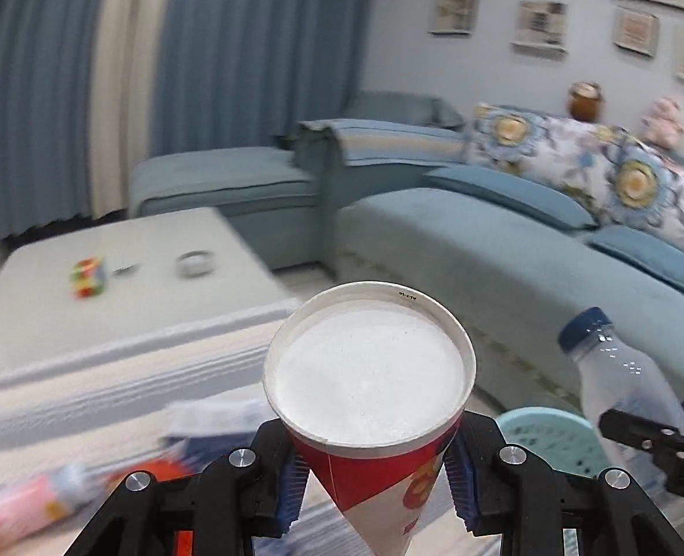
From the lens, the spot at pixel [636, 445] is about 127 millimeters away.
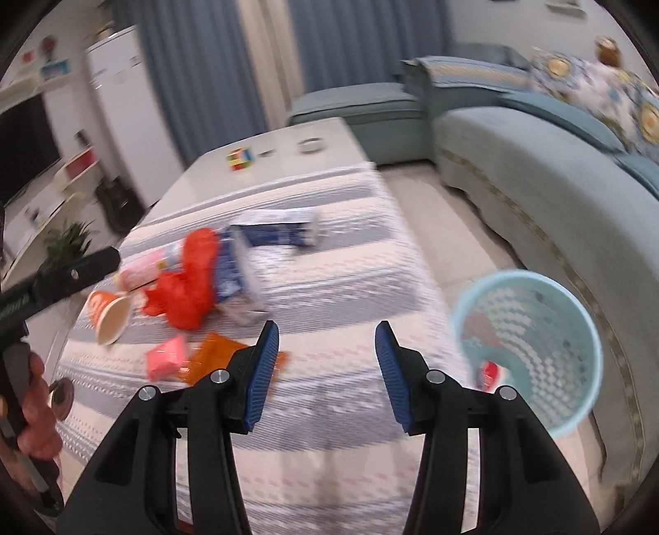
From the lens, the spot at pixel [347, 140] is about 712 millimeters away.
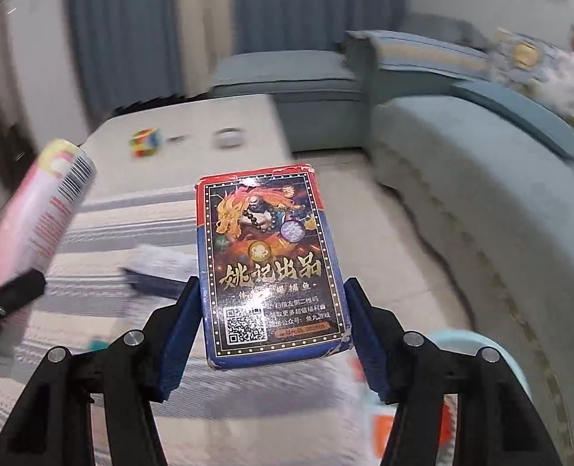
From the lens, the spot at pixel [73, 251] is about 381 millimeters away.
